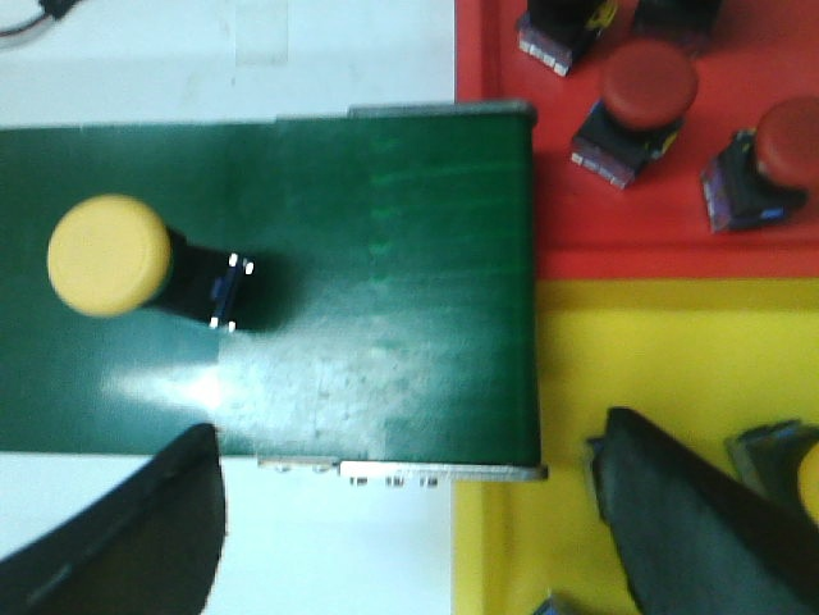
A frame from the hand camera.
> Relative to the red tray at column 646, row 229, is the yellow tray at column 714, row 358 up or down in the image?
Down
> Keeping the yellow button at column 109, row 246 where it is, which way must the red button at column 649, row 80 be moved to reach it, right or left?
Left
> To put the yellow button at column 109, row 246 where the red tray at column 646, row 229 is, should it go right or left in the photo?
Right
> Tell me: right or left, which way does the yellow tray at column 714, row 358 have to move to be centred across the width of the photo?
Left
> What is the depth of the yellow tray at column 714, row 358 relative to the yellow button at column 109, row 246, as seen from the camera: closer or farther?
Farther
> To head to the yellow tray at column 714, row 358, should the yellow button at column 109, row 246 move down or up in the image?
Down
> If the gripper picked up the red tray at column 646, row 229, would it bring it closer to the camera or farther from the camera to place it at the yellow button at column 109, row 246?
Closer
